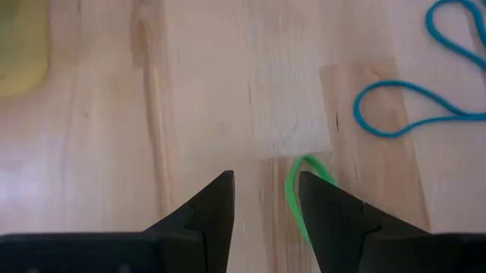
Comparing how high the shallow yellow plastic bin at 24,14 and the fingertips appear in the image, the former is higher.
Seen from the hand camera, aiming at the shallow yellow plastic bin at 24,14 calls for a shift up.
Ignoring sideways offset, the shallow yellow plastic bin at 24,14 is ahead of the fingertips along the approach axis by 7.4 cm.
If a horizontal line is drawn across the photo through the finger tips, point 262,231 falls below it.
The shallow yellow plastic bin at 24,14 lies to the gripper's left.
